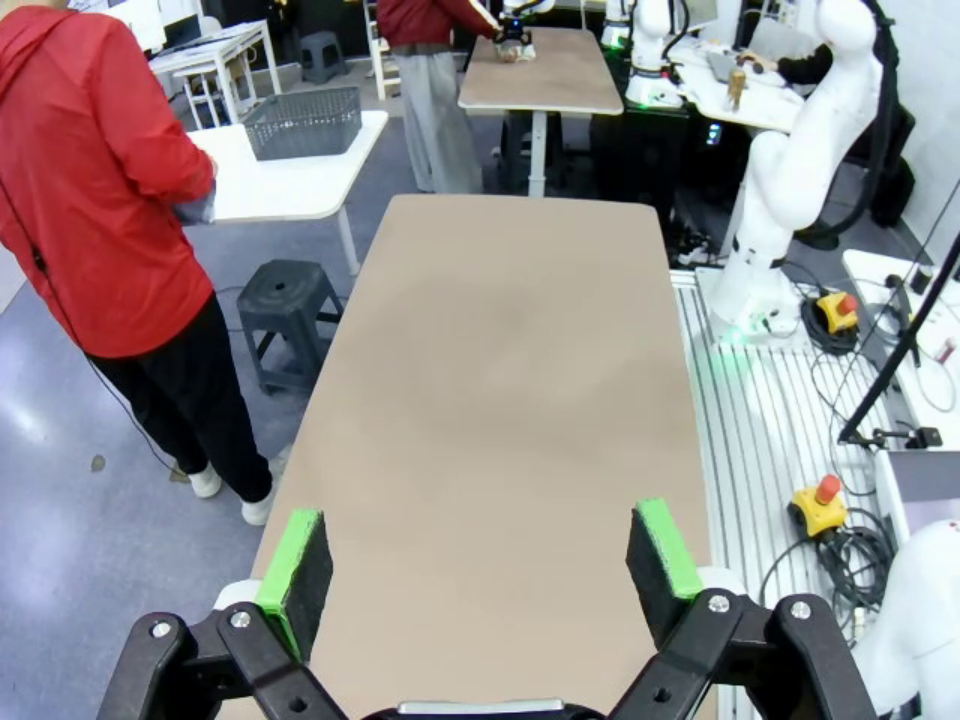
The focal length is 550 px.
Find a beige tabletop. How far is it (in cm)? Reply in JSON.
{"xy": [495, 377], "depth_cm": 84.4}
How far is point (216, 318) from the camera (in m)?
1.07
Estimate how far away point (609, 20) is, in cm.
226.8
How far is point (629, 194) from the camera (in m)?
2.17
